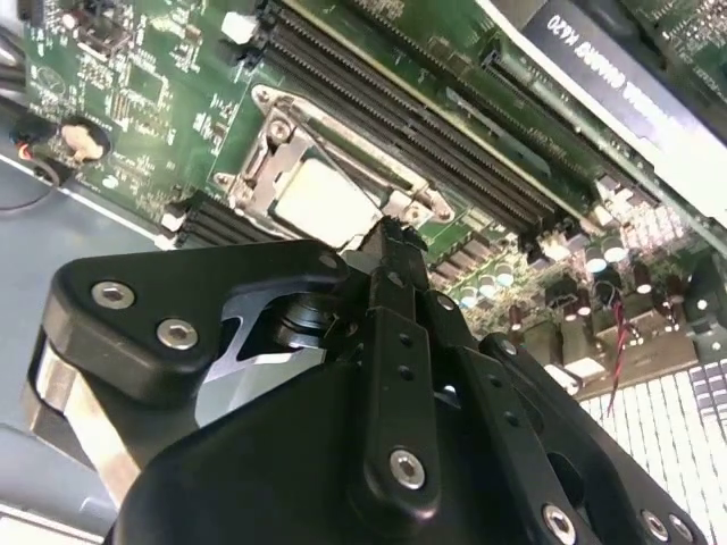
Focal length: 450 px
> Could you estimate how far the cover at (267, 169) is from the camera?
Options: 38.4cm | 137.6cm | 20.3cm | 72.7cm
20.3cm
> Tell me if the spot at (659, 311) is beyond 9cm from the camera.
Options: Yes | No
Yes
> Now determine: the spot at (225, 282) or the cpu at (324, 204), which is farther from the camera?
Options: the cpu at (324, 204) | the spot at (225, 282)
the cpu at (324, 204)
